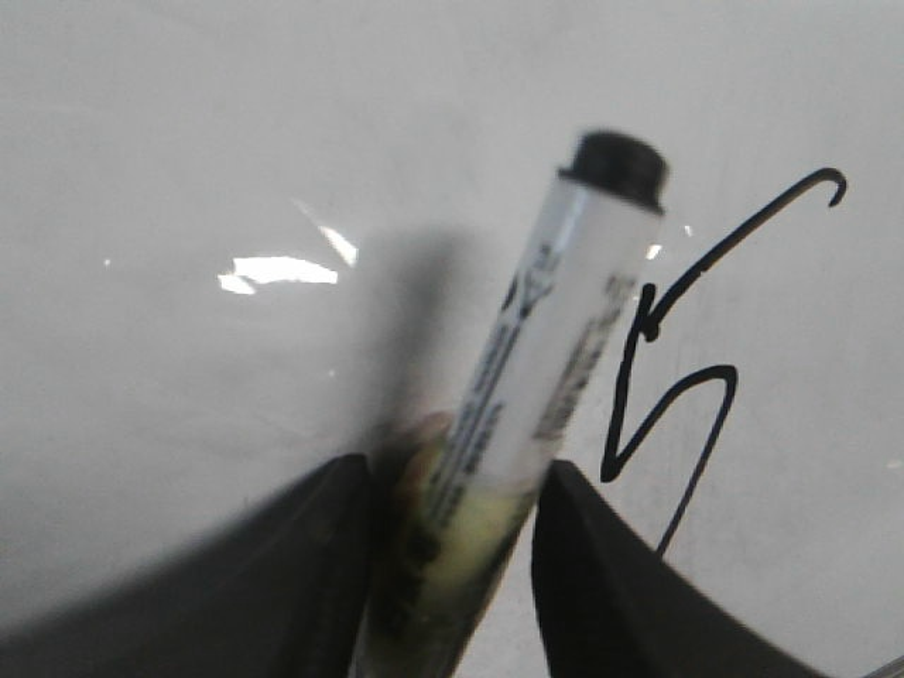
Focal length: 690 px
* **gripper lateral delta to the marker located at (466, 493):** right: 0.2 centimetres
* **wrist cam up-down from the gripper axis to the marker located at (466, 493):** up: 1.2 centimetres
